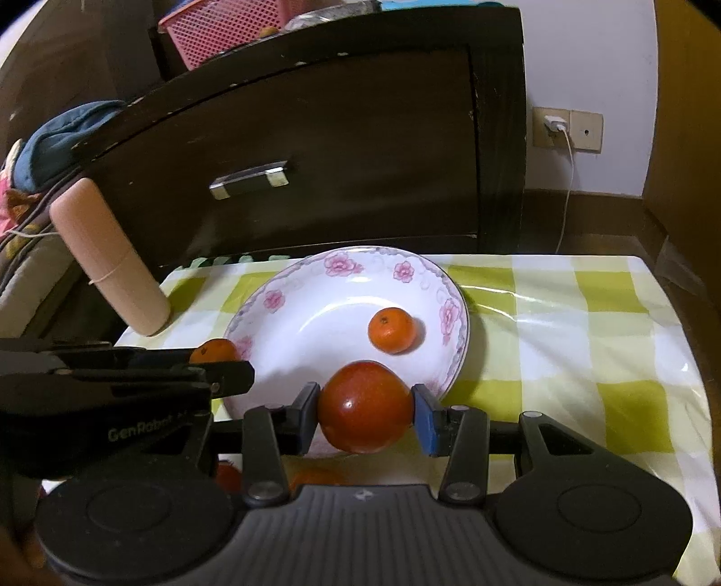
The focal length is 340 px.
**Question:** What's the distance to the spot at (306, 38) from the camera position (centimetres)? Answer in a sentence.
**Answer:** The distance from the camera to the spot at (306, 38) is 21.0 cm.

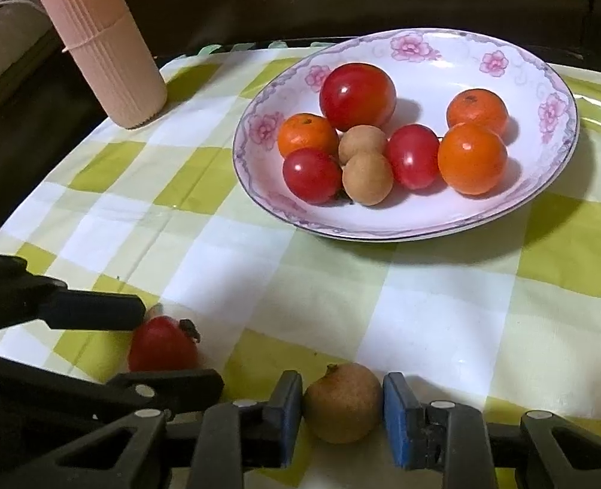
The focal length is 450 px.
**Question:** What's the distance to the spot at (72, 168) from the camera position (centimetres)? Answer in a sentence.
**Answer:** The distance from the camera to the spot at (72, 168) is 35.8 cm.

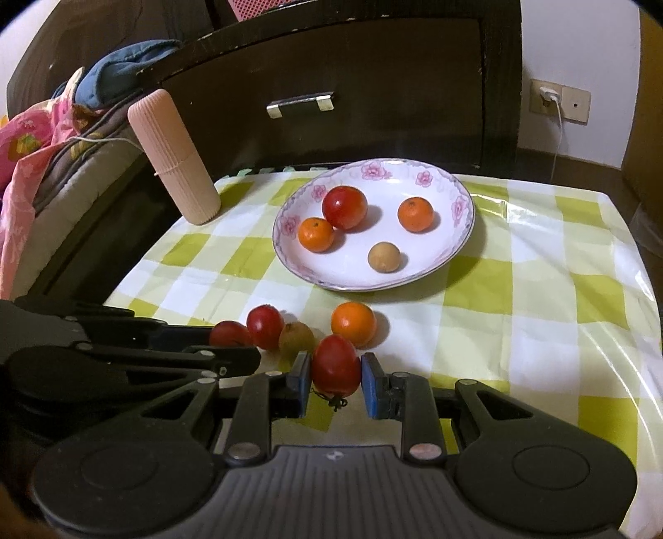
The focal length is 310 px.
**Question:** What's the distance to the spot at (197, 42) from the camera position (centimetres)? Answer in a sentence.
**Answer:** The distance from the camera to the spot at (197, 42) is 29.1 cm.

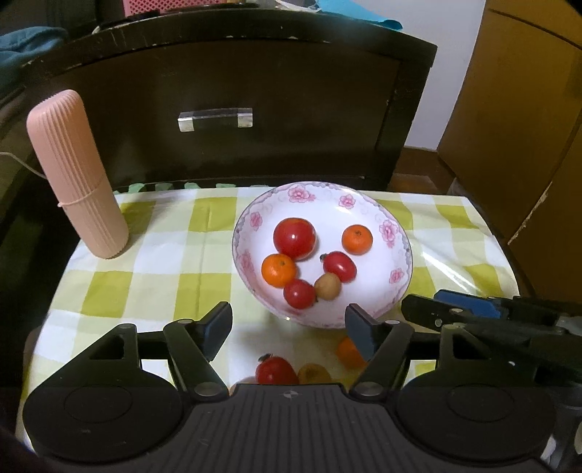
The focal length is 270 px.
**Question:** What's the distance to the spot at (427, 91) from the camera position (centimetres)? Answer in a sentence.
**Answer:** The distance from the camera to the spot at (427, 91) is 68.5 cm.

